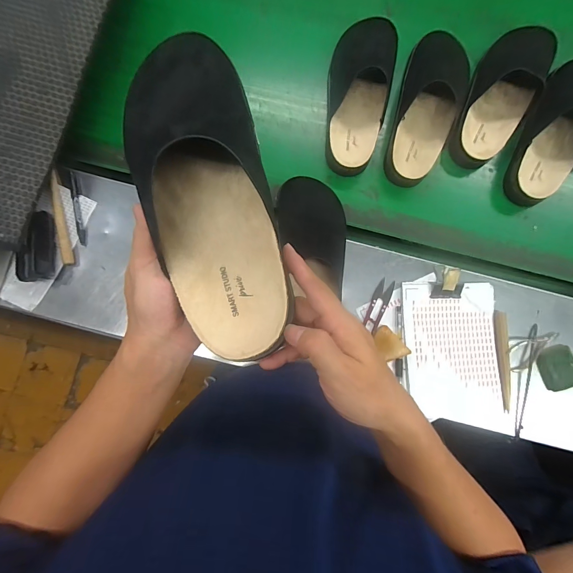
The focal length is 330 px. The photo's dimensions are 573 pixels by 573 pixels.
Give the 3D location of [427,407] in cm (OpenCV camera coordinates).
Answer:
(22.2, 19.0, 51.6)

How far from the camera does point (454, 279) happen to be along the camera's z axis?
1.690 feet

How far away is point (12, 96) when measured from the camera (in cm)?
50.2

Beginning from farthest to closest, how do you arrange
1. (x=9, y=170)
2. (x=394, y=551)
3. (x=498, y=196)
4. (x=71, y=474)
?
(x=498, y=196), (x=9, y=170), (x=71, y=474), (x=394, y=551)

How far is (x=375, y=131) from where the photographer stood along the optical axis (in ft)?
1.83

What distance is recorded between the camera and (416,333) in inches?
20.86

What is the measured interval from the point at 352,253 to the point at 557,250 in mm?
376

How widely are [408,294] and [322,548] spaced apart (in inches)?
15.97

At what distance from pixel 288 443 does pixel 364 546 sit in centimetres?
10.2

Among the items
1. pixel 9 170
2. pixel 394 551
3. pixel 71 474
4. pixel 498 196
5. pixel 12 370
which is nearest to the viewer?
pixel 394 551

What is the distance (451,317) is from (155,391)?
464mm

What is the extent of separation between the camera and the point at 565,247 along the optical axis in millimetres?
584

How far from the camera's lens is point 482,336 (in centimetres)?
53.3

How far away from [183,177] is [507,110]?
0.60m

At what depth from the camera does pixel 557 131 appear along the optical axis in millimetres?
581

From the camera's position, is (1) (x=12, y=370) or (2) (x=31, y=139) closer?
(2) (x=31, y=139)

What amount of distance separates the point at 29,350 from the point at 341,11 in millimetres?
1458

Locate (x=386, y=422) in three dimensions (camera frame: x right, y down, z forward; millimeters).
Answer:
(72, 98, 236)

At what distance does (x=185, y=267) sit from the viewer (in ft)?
0.82

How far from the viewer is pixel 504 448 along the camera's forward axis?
0.65m

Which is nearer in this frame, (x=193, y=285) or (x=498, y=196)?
(x=193, y=285)

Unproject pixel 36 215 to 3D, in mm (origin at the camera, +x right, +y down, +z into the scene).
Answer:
(-393, -112, 514)

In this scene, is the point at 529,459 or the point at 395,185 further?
the point at 529,459
